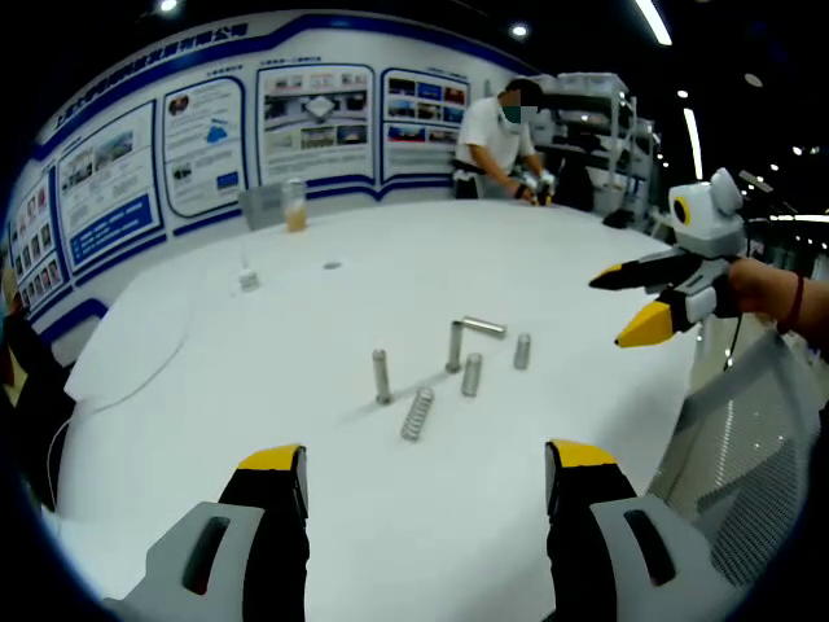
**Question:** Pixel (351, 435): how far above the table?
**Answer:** About 0 mm

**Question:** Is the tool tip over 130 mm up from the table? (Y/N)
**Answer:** N

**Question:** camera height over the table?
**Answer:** About 203 mm

